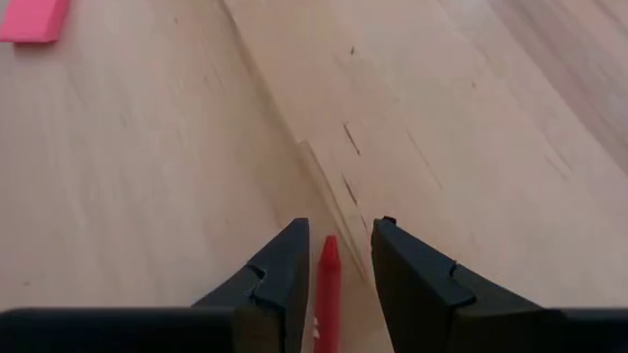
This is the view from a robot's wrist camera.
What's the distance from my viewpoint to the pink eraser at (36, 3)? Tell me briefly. It's roughly 6.0 inches from the lens.
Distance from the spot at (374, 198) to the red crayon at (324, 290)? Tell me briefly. They're about 1.5 inches apart.
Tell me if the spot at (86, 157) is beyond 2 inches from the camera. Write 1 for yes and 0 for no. 1
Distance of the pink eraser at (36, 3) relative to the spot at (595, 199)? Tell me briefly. 9.7 inches or so.
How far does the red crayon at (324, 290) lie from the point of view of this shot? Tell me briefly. The camera is 4.8 inches from the red crayon at (324, 290).
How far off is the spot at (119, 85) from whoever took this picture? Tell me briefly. About 5.8 inches from the camera.
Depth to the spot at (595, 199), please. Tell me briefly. The camera is 5.4 inches from the spot at (595, 199).
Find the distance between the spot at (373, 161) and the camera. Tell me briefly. 5.5 inches, roughly.
